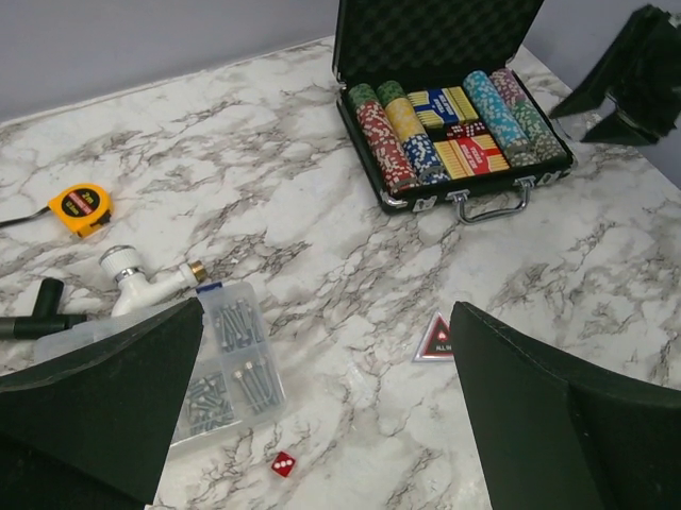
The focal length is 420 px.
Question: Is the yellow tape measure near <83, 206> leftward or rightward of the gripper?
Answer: left

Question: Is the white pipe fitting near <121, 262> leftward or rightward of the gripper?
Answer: left

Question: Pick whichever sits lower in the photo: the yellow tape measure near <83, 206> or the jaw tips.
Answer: the jaw tips

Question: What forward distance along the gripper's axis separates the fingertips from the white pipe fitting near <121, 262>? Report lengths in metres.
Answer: 0.190 m

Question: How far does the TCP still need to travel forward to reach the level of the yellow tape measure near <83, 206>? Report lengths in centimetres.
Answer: 26.3 cm

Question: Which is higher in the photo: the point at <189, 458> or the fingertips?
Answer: the fingertips

